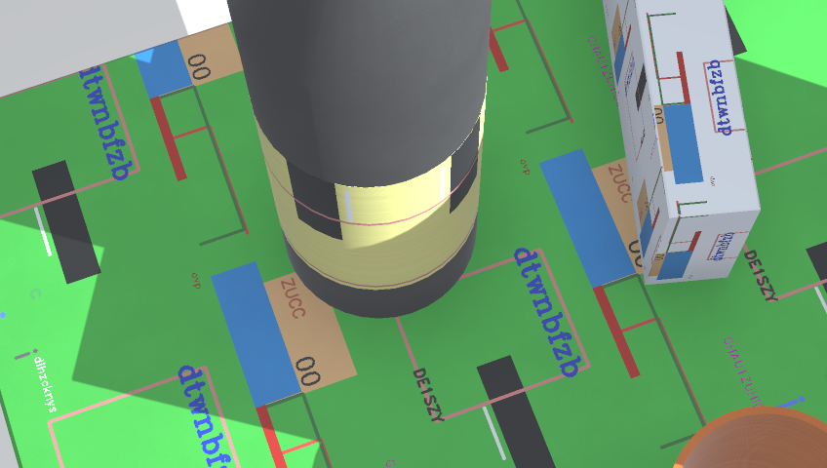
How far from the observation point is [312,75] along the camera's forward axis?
0.532 metres

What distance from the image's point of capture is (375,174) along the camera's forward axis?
1.956 ft

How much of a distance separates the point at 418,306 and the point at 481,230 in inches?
1.87

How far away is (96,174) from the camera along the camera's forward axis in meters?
0.779

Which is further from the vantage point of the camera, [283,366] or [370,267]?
[283,366]

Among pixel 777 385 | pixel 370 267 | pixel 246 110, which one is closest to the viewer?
pixel 370 267

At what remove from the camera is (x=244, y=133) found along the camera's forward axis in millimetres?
785

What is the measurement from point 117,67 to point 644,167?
10.01 inches

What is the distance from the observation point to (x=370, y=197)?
616mm

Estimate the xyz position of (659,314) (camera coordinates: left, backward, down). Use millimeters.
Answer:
(-110, -752, 36)

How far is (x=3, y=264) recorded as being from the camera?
764 mm

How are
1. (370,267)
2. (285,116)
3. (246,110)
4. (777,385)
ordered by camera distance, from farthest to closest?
(246,110) > (777,385) > (370,267) > (285,116)

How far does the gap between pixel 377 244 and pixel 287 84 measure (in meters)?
0.135

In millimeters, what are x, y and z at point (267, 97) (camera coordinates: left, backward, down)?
(49, -567, -46)

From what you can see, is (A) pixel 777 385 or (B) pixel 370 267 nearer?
(B) pixel 370 267

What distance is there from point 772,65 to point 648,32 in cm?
11.3

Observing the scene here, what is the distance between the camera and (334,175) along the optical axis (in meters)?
0.600

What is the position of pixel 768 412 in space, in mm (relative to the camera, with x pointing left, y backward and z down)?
(-131, -623, 66)

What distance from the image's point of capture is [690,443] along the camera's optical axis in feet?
2.031

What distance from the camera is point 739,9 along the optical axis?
805 millimetres

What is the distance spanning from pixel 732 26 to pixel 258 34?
0.335 meters

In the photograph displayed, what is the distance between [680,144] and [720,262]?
2.89 inches
